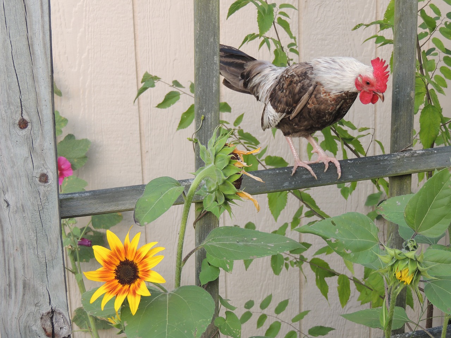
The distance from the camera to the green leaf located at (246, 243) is 98.2 centimeters.
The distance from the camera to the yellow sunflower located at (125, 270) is 93.9 centimeters.
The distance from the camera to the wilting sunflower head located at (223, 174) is 93.0 centimeters.
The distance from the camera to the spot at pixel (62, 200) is 112.3 centimeters.
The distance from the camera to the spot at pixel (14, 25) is 102.0 centimeters.
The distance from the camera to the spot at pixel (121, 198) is 115.8 centimeters.
